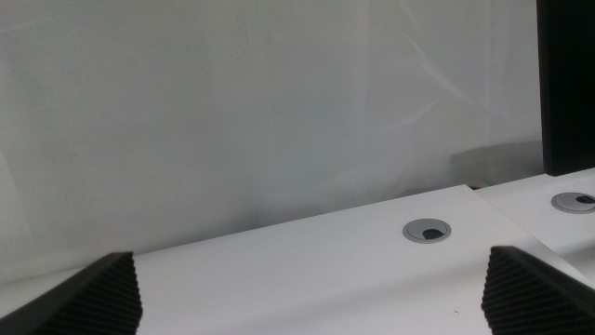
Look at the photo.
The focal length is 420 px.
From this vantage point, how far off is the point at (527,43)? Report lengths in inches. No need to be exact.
25 inches
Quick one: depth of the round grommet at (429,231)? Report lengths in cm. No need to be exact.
52 centimetres
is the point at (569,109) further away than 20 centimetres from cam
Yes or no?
Yes
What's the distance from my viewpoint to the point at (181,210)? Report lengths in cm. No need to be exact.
60 centimetres
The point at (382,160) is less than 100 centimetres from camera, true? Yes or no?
Yes
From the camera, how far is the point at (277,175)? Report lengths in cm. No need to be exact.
61 centimetres
